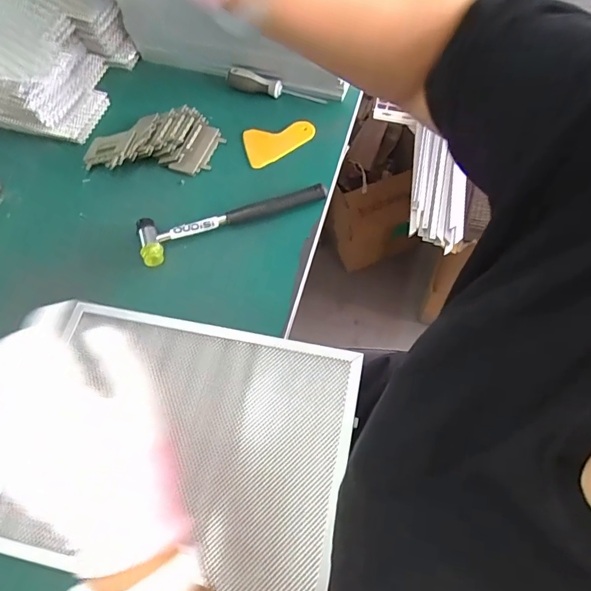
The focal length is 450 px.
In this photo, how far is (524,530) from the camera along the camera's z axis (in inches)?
8.52

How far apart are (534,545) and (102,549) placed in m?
0.22

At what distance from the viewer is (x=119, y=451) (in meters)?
0.26

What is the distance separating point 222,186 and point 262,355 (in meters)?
0.26

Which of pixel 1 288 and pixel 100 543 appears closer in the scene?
pixel 100 543

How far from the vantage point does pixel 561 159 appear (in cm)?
24.8

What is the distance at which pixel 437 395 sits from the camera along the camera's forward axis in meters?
0.28

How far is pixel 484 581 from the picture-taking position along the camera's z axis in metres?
0.22

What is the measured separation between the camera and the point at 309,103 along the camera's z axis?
0.67 m

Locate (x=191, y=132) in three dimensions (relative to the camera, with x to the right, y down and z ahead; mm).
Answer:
(-143, -225, 621)

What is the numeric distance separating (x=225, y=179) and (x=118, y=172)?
14.6 centimetres

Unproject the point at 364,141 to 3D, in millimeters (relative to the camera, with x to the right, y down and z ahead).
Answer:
(186, -419, 1224)

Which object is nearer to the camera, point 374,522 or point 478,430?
point 478,430

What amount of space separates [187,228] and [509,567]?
1.545ft

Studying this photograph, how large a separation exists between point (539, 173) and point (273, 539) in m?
0.39

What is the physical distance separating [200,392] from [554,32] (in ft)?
1.43

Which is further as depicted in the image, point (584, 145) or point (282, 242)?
point (282, 242)

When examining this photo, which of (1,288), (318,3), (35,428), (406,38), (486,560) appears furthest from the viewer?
(1,288)

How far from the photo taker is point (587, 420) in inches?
8.49

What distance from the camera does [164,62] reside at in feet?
2.35

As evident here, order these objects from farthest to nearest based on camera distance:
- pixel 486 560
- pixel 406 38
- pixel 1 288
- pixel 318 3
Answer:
pixel 1 288, pixel 406 38, pixel 318 3, pixel 486 560

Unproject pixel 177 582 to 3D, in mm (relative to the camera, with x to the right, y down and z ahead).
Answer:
(-62, 151, 237)

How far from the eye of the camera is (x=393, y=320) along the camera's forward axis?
127.1 centimetres
